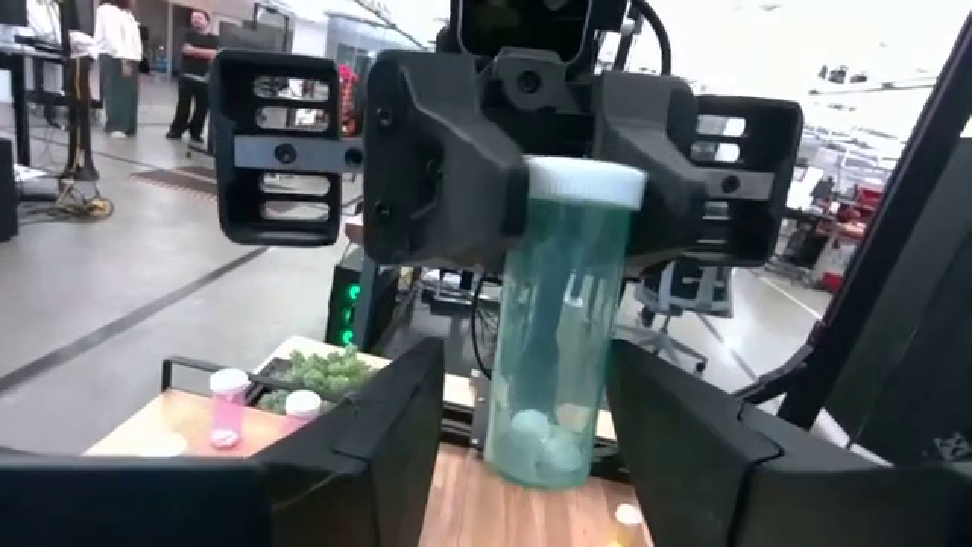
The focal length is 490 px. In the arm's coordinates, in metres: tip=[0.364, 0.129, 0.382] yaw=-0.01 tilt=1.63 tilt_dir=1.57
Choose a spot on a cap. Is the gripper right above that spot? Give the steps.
Cap: pixel (586, 183)
Going straight down, the gripper lands at: (534, 363)
Offset right in the picture: about 0.000 m
Offset up in the picture: about -0.003 m
Picture right, in the arm's axes = (cos(yaw), sin(yaw)) = (cos(-0.01), sin(-0.01)) = (1.000, -0.010)
Picture up, in the arm's axes = (-sin(yaw), cos(yaw)) = (0.010, 1.000)
Move = offset right * picture right + offset up * picture up = 0.000 * (1.000, -0.010) + (-0.003) * (0.010, 1.000) = (0.000, -0.003) m
Target = tip + move = (0.364, 0.129) + (0.000, -0.003) = (0.364, 0.126) m
Length of the move = sqrt(0.000^2 + (-0.003)^2) = 0.003 m
Lined up (within 0.02 m)? 0.003 < 0.02, so yes
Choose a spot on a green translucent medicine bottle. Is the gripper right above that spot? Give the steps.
Green translucent medicine bottle: pixel (555, 325)
Going straight down, the gripper lands at: (534, 363)
Offset right in the picture: about 0.000 m
Offset up in the picture: about -0.007 m (as if seen from straight overhead; perspective puts the point's pixel above the landing spot)
Picture right, in the arm's axes = (cos(yaw), sin(yaw)) = (cos(-0.01), sin(-0.01)) = (1.000, -0.010)
Picture up, in the arm's axes = (-sin(yaw), cos(yaw)) = (0.010, 1.000)
Move = offset right * picture right + offset up * picture up = 0.000 * (1.000, -0.010) + (-0.007) * (0.010, 1.000) = (0.000, -0.007) m
Target = tip + move = (0.364, 0.129) + (0.000, -0.007) = (0.364, 0.122) m
Length of the move = sqrt(0.000^2 + (-0.007)^2) = 0.007 m
Lined up (within 0.02 m)? 0.007 < 0.02, so yes
